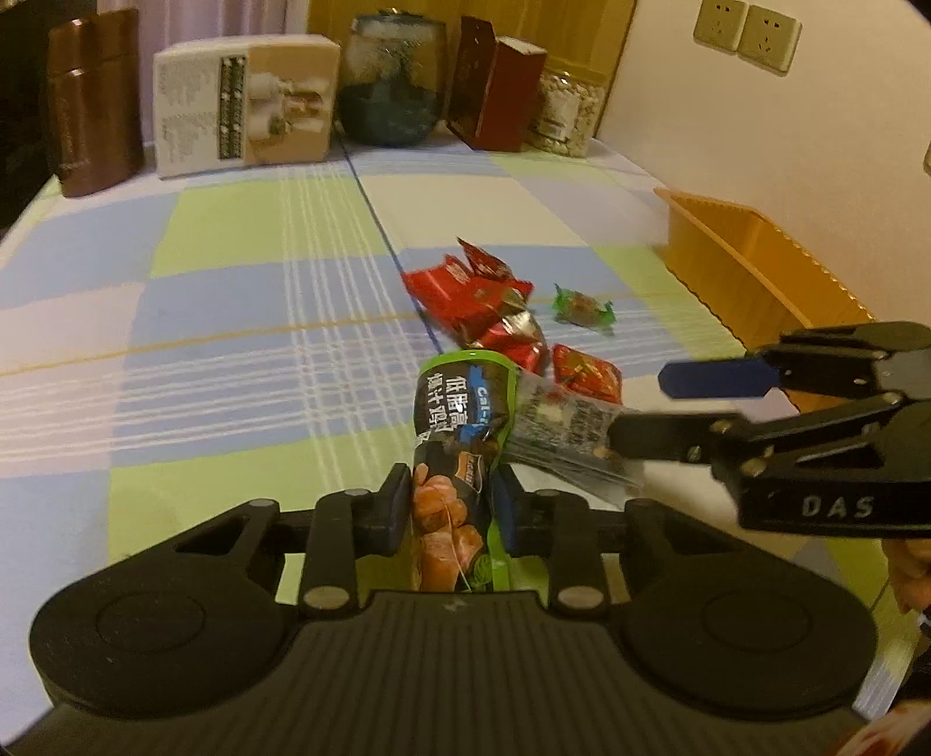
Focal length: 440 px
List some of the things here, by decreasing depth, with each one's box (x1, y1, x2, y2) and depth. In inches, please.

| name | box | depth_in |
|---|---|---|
| glass jar | [527, 69, 607, 158] | 20.0 |
| dark red box | [447, 16, 546, 152] | 17.4 |
| glass jar | [337, 9, 446, 147] | 15.8 |
| white cardboard box | [153, 34, 340, 177] | 12.5 |
| green wrapped candy | [553, 284, 616, 329] | 10.5 |
| orange plastic basket | [655, 189, 873, 411] | 9.8 |
| red candy wrapper | [553, 344, 622, 404] | 8.6 |
| red candy wrapper | [402, 240, 546, 372] | 8.5 |
| clear plastic packet | [503, 371, 644, 504] | 7.2 |

